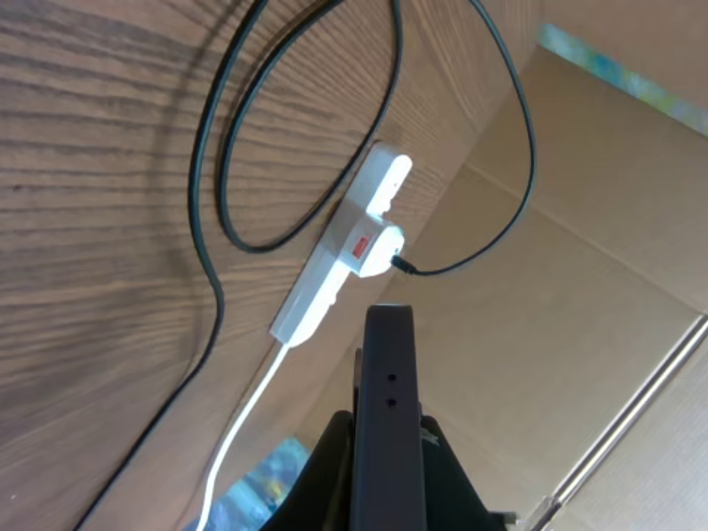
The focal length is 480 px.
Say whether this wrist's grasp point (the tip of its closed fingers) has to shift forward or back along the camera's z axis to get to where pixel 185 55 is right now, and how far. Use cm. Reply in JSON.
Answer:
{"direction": "forward", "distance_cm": 9.7}

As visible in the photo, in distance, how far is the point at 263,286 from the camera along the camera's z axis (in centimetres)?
38.6

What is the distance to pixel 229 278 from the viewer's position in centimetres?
33.0

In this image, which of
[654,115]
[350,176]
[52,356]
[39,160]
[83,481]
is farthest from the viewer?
[654,115]

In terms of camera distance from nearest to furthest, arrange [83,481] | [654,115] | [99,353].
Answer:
[99,353] → [83,481] → [654,115]

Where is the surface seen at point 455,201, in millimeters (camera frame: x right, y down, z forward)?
(166, -105, 776)

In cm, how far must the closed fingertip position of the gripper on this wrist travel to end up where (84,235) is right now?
16.6

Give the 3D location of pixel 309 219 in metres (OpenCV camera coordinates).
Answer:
(-0.034, -0.036, 0.378)

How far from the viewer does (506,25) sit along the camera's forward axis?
0.520m

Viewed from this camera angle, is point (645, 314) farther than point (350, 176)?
Yes

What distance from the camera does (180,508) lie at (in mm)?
560

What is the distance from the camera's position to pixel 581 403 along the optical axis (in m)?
0.727

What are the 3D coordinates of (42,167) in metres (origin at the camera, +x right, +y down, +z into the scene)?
(-0.106, -0.033, 0.171)

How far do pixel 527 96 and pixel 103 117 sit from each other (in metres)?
0.682

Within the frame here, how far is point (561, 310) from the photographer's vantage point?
728mm

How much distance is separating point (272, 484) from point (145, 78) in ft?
3.018

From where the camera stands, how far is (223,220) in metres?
0.279

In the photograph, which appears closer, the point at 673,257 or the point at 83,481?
the point at 83,481

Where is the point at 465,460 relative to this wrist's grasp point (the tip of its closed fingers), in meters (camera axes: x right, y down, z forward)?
(0.185, 0.300, 0.710)

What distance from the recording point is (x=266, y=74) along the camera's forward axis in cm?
22.9

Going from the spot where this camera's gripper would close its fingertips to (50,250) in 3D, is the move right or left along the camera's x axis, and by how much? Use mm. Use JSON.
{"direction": "left", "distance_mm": 124}

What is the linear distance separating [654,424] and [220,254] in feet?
2.327

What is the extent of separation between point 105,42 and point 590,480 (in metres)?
0.841

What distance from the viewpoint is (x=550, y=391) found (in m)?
0.744

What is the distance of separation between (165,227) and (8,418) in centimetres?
11.2

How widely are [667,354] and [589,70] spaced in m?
0.441
